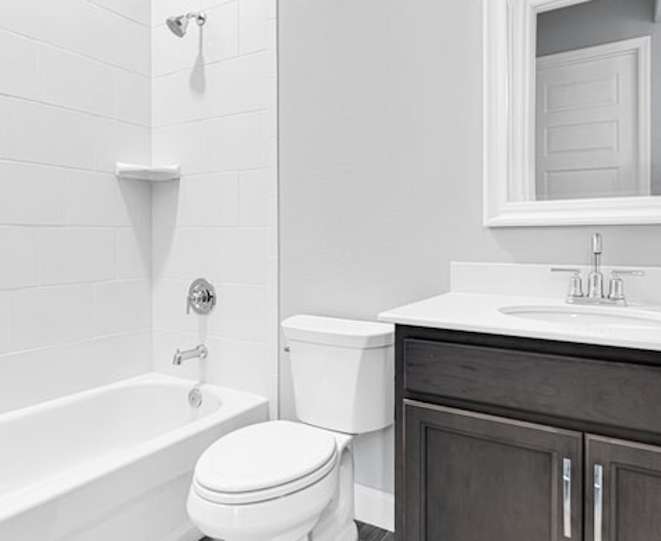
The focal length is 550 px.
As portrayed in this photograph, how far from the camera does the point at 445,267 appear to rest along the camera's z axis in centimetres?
180

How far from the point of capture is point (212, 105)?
2.31 metres

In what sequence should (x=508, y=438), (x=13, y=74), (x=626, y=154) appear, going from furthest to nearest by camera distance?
1. (x=13, y=74)
2. (x=626, y=154)
3. (x=508, y=438)

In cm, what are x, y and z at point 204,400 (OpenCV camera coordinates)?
(-52, 54, 222)

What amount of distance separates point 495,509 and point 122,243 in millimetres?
1851

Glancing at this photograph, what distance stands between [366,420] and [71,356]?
1.23 m

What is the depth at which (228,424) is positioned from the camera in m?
1.95

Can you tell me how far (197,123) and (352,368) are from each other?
1.29 metres

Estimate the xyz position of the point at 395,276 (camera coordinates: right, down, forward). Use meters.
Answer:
(0.22, 0.02, 1.90)

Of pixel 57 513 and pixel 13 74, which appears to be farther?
pixel 13 74

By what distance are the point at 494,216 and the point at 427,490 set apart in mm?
852

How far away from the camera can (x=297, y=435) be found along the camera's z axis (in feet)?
5.29

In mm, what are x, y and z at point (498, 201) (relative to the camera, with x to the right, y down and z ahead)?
(515, -209, 1698)

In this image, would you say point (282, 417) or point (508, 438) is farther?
point (282, 417)

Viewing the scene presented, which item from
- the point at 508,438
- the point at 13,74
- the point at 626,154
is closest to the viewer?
the point at 508,438

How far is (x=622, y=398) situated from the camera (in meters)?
1.07

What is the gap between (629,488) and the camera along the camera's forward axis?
105 centimetres

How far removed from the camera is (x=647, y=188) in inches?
59.5

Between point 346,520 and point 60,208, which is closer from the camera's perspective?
point 346,520

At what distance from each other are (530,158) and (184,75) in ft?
4.93

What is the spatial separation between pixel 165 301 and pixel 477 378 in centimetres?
167

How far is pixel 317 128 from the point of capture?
2056mm

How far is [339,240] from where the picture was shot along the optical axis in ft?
6.63
